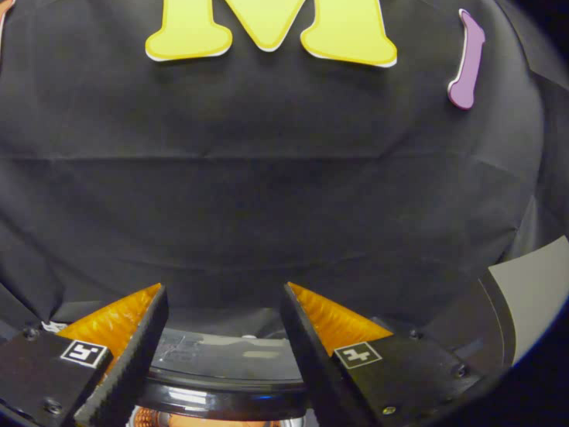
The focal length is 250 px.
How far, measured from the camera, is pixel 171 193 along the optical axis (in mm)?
394

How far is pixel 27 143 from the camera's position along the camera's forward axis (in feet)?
0.835

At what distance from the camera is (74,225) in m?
0.418

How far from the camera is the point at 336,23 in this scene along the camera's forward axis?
232mm

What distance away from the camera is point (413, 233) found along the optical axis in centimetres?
59.3

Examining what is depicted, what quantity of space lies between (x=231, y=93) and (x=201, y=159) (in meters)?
0.126

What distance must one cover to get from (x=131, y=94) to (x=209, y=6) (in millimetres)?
181

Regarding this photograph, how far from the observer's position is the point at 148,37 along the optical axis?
0.206 metres

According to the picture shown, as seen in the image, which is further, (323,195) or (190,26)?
(323,195)

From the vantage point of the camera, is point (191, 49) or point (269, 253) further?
point (269, 253)

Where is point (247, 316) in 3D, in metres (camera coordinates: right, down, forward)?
(-0.107, 0.405, 0.778)

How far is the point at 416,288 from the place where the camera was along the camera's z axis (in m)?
0.788

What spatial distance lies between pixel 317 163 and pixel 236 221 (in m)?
0.190

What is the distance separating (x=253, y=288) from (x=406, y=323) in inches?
25.64

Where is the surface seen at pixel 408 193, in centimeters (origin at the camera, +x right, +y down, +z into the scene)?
(26.9, -4.2, 48.6)

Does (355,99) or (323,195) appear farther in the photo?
(323,195)

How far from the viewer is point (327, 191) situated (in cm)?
44.4

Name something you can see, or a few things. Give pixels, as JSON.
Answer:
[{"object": "open washing machine", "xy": [223, 394]}, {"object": "lid", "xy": [223, 354]}]
